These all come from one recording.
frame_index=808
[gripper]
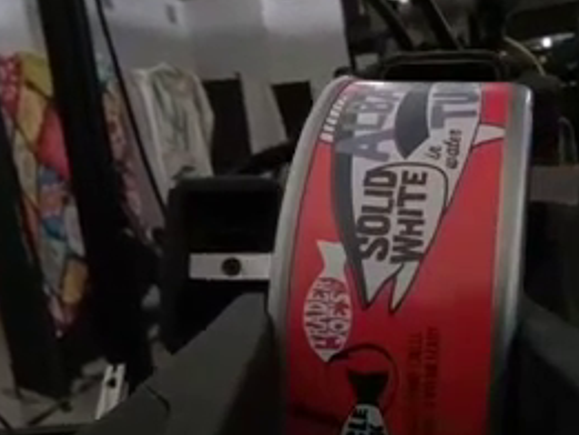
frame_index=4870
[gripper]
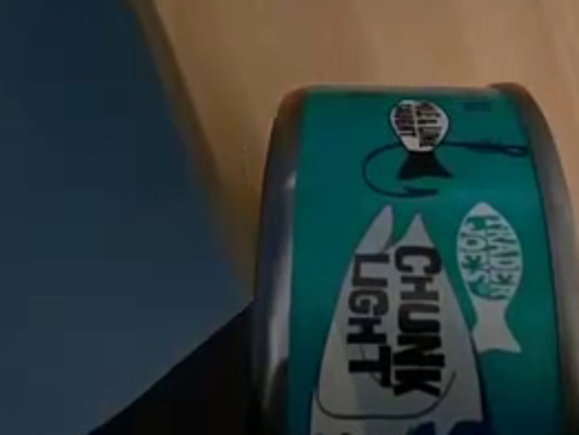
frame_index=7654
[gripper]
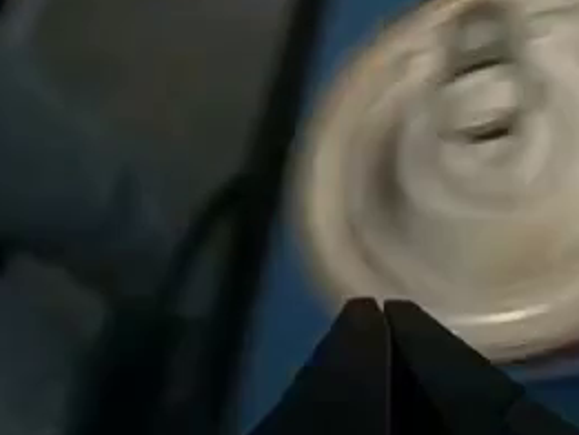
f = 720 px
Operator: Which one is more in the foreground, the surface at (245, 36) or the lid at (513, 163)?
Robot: lid at (513, 163)
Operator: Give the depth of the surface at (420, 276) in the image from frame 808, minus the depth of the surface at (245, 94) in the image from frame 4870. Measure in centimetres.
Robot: -5.4
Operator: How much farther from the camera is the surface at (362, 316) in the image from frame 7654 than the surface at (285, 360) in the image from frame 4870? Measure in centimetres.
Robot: 2.1
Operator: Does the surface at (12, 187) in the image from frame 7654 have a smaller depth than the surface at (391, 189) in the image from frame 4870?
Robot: No
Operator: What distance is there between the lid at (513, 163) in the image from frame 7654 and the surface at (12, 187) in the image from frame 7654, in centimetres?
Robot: 63.7
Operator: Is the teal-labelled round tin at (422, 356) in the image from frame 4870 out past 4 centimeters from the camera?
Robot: Yes
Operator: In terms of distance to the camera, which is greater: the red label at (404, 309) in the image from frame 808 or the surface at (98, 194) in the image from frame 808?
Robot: surface at (98, 194) in the image from frame 808
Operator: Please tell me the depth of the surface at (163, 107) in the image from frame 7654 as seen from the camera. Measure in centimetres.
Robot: 155.9
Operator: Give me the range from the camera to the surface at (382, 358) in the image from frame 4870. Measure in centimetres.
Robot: 7.2
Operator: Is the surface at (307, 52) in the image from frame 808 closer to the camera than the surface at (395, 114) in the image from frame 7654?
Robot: No
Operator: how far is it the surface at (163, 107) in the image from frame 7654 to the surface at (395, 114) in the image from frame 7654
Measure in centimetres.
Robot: 146.2
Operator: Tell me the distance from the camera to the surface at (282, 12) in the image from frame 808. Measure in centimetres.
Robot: 537.4
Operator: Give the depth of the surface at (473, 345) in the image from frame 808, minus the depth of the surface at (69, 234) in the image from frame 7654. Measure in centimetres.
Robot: -66.8
